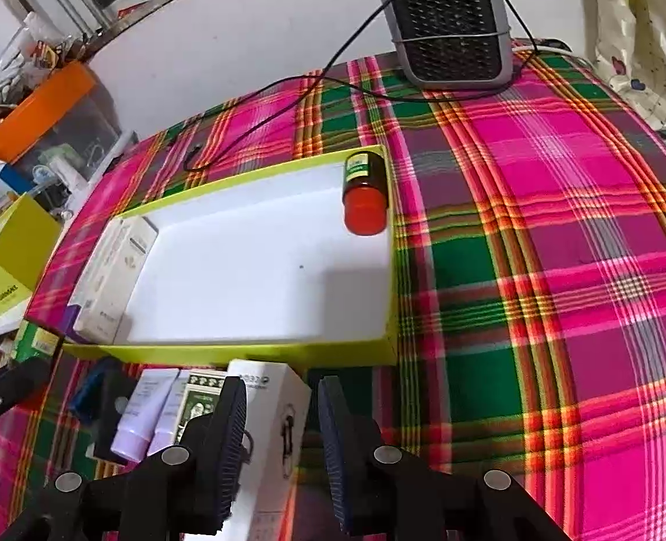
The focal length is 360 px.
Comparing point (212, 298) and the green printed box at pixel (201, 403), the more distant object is point (212, 298).
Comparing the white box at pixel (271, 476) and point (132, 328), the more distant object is point (132, 328).
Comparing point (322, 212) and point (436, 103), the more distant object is point (436, 103).
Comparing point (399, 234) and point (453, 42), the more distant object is point (453, 42).
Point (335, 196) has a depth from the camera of 27 cm.
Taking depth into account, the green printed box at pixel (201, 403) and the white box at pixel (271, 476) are 6 cm apart.
